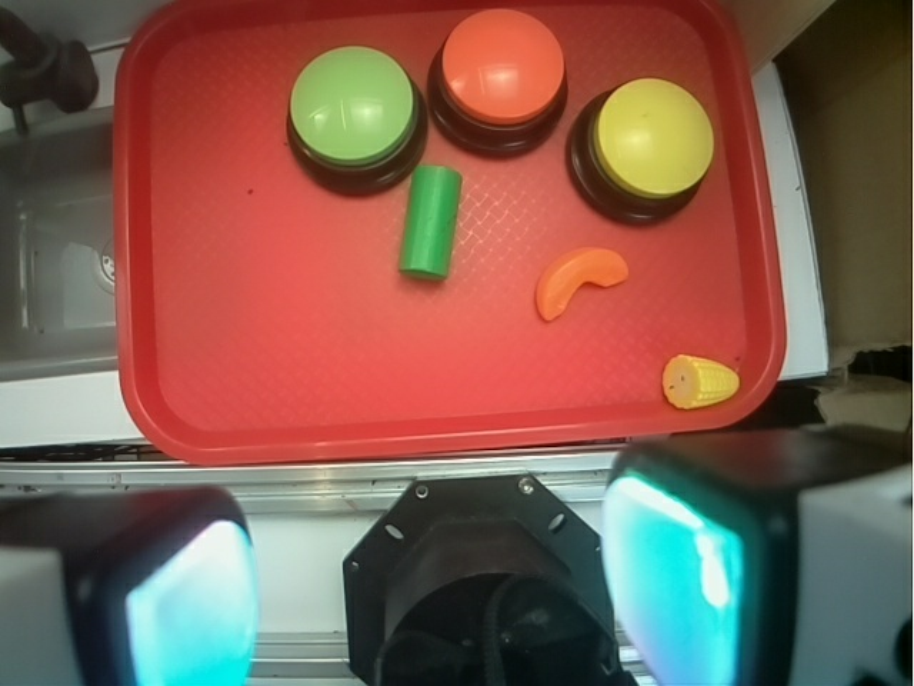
From the image, the width of the cylinder at (x=427, y=220) is estimated at 3.0 cm.
At its longest, the cylinder at (x=427, y=220) measures roughly 6.5 cm.
The cylinder at (x=427, y=220) and the yellow button at (x=653, y=140) are 13.9 cm apart.
